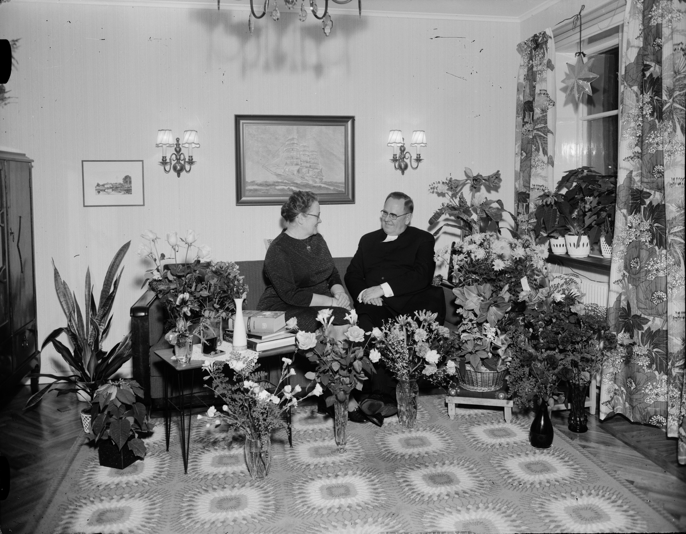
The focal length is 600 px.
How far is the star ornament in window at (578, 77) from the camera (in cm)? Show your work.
Opposite edges: (580, 53), (566, 98)
True size: about 31.9 cm
Size in pixels = sqrt((580 - 566)^2 + (98 - 53)^2) = 47 px
Depth = focal length * true size / size in pixels = 600 * 31.9 / 47 = 407.2 cm
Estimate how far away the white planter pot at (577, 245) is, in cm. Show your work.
Opposite edges: (566, 245), (590, 245)
True size: about 16.3 cm
Size in pixels = 590 - 566 = 24 px
Depth = focal length * true size / size in pixels = 600 * 16.3 / 24 = 407.5 cm
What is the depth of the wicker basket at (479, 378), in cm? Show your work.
Opposite edges: (459, 380), (503, 381)
True size: about 26.7 cm
Size in pixels = sqrt((503 - 459)^2 + (381 - 380)^2) = 44 px
Depth = focal length * true size / size in pixels = 600 * 26.7 / 44 = 364.1 cm
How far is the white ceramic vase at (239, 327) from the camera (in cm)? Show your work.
Opposite edges: (239, 298), (239, 350)
True size: about 26.9 cm
Size in pixels = 350 - 298 = 52 px
Depth = focal length * true size / size in pixels = 600 * 26.9 / 52 = 310.4 cm
